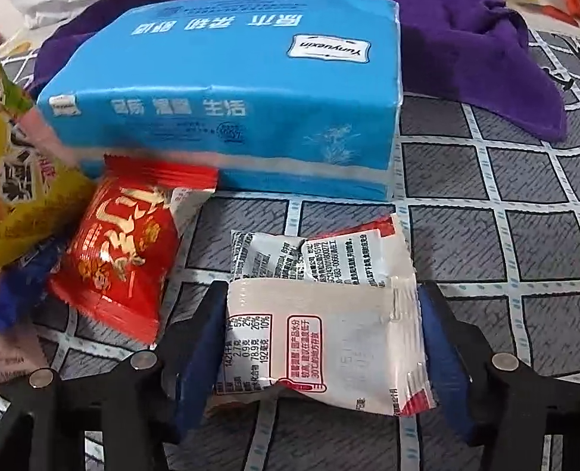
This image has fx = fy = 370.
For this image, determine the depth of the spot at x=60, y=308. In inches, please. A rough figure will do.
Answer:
5 in
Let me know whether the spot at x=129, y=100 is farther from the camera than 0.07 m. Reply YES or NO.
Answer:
YES
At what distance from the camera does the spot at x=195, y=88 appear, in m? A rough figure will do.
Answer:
0.11 m
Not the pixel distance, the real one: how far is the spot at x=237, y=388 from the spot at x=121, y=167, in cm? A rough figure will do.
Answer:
10 cm
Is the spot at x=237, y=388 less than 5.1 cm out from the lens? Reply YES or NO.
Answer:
NO
